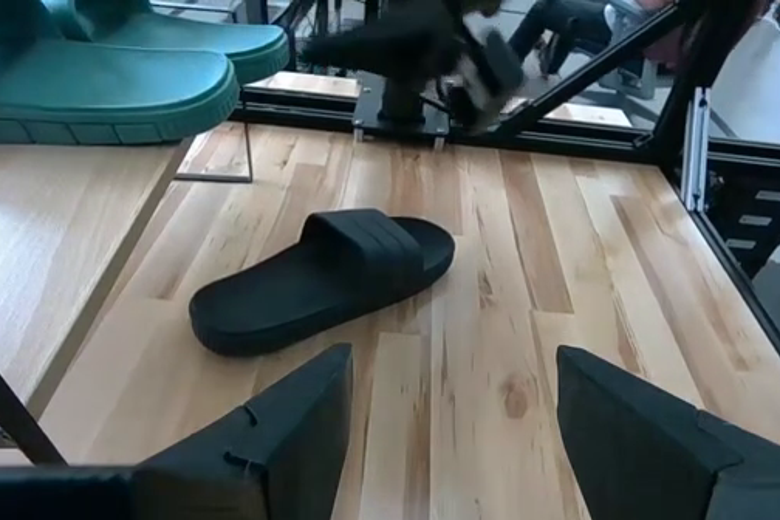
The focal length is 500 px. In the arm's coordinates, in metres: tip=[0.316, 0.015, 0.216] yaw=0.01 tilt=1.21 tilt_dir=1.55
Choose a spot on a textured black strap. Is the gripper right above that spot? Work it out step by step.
Textured black strap: at (362, 239)
Where the gripper would land: below the image
Gap right in the image: about -0.042 m
Gap up in the image: about 0.275 m
Image right, in the arm's axes = (cos(yaw), sin(yaw)) = (cos(0.01), sin(0.01)) = (1.000, 0.010)
Image up, in the arm's axes = (-sin(yaw), cos(yaw)) = (-0.010, 1.000)
Move = gap right * image right + gap up * image up = -0.042 * (1.000, 0.010) + 0.275 * (-0.010, 1.000) = (-0.045, 0.275) m
Target = tip + move = (0.316, 0.015) + (-0.045, 0.275) = (0.271, 0.290) m
Distance to move = sqrt((-0.045)^2 + 0.275^2) = 0.279 m
Lined up (within 0.02 m)? 0.279 >= 0.02, so no
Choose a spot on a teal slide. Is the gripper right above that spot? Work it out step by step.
Teal slide: at (109, 22)
Where the gripper would land: below the image
Gap right in the image: about -0.245 m
Gap up in the image: about 0.346 m
Image right, in the arm's axes = (cos(yaw), sin(yaw)) = (cos(0.01), sin(0.01)) = (1.000, 0.010)
Image up, in the arm's axes = (-sin(yaw), cos(yaw)) = (-0.010, 1.000)
Move = gap right * image right + gap up * image up = -0.245 * (1.000, 0.010) + 0.346 * (-0.010, 1.000) = (-0.248, 0.344) m
Target = tip + move = (0.316, 0.015) + (-0.248, 0.344) = (0.068, 0.359) m
Distance to move = sqrt((-0.248)^2 + 0.344^2) = 0.424 m
Lined up (within 0.02 m)? 0.424 >= 0.02, so no
